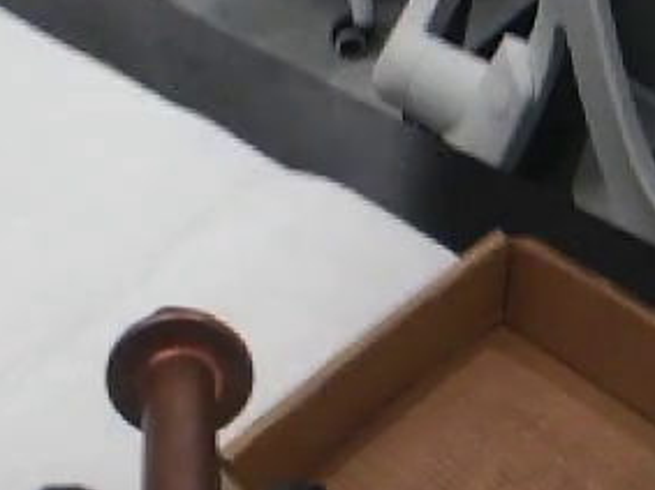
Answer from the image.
> Find out if pixel (59, 290) is farther than 20 centimeters from the camera
yes
> Estimate the distance between the camera and pixel (61, 132). [centimeters] Leave out the unit.
52.4
> i need the depth for pixel (623, 278)
[centimeters] Leave out the unit.
49.0
